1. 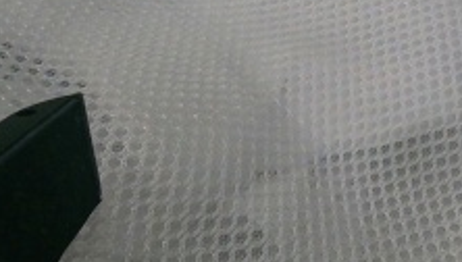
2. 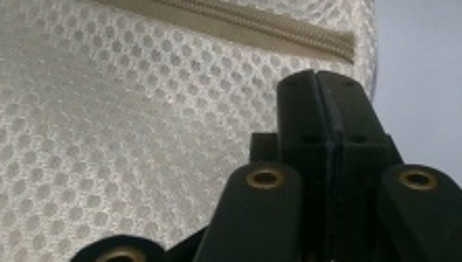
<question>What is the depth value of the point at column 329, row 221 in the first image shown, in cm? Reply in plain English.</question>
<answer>The distance from the camera to the point at column 329, row 221 in the first image shown is 13.0 centimetres.</answer>
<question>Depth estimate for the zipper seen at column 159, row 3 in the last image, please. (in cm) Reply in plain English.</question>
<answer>The zipper seen at column 159, row 3 in the last image is at a depth of 12.4 centimetres.</answer>
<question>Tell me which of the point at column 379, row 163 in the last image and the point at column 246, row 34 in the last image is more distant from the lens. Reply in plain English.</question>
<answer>Checking the point at column 379, row 163 in the last image against the point at column 246, row 34 in the last image, the farther from the camera turns out to be the point at column 246, row 34 in the last image.</answer>
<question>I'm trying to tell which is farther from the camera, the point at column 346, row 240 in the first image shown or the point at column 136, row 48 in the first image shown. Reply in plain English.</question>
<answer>Given the point at column 346, row 240 in the first image shown and the point at column 136, row 48 in the first image shown, the farther one from the lens is the point at column 136, row 48 in the first image shown.</answer>
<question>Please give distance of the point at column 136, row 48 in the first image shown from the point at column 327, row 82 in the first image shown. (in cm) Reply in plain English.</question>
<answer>Between the point at column 136, row 48 in the first image shown and the point at column 327, row 82 in the first image shown, the distance is 6.5 centimetres.</answer>
